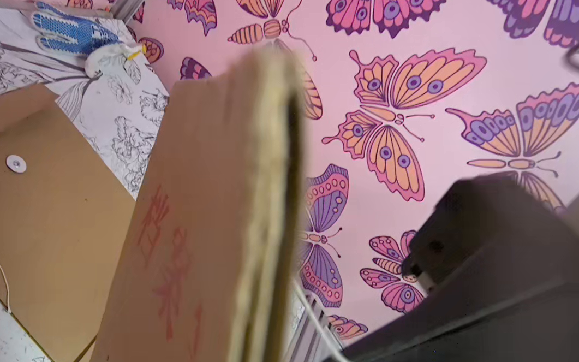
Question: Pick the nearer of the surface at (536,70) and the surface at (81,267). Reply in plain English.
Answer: Of the surface at (536,70) and the surface at (81,267), the camera is closer to the surface at (81,267).

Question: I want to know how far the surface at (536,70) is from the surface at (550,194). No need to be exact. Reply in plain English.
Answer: The distance separating the surface at (536,70) and the surface at (550,194) is roughly 0.18 m.

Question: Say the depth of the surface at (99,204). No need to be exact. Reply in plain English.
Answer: Relative to the camera, the surface at (99,204) sits at a depth of 0.47 m.

